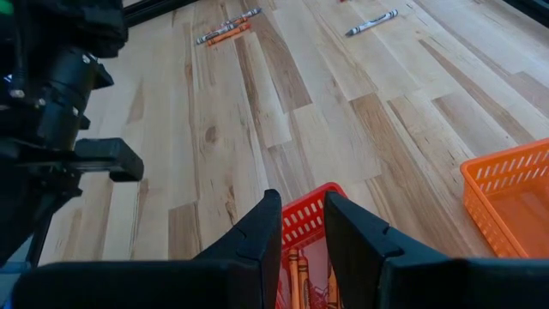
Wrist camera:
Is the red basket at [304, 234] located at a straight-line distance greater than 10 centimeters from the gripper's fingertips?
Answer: yes
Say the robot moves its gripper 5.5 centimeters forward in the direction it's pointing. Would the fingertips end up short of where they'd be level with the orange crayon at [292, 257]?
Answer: yes
